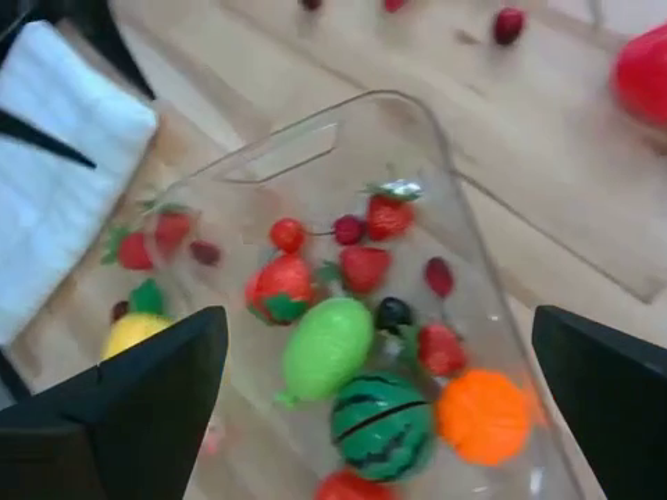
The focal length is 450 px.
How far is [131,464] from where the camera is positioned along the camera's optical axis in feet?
0.223

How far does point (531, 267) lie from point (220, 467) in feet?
0.863

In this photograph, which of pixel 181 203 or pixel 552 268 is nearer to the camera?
pixel 552 268

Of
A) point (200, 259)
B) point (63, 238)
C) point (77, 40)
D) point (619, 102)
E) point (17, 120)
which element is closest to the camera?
point (17, 120)

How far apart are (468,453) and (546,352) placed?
0.177 metres

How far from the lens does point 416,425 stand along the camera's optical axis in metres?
0.243

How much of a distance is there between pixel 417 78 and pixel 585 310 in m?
0.196

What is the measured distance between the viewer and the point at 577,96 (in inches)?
11.39

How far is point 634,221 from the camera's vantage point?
0.881 ft

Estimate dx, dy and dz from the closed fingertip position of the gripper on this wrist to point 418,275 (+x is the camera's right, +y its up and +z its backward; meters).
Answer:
(0.044, 0.000, -0.199)

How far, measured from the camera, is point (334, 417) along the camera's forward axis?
0.258m

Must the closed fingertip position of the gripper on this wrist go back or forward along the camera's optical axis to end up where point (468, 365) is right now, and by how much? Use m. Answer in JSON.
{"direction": "forward", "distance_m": 0.181}

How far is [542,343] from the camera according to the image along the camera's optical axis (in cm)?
10.4

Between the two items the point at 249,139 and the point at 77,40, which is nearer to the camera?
the point at 249,139

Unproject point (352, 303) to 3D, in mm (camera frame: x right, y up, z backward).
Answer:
(12, -33, -285)

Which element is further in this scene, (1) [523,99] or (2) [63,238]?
(2) [63,238]

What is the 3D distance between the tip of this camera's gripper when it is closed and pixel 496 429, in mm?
175

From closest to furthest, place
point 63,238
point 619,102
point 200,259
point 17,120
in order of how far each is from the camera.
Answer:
point 17,120
point 619,102
point 200,259
point 63,238

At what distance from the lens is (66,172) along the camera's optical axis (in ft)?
1.284

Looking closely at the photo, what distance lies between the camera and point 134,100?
15.61 inches

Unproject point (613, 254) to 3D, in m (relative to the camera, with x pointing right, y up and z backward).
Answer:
(0.172, -0.003, -0.270)

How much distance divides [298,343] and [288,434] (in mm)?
85

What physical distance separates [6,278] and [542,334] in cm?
45.2

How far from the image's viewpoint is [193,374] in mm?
88

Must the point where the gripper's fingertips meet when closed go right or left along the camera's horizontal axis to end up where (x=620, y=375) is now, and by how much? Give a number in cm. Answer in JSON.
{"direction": "right", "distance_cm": 3.6}

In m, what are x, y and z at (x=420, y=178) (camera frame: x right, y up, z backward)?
(0.061, 0.051, -0.317)

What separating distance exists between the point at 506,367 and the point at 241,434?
0.195m
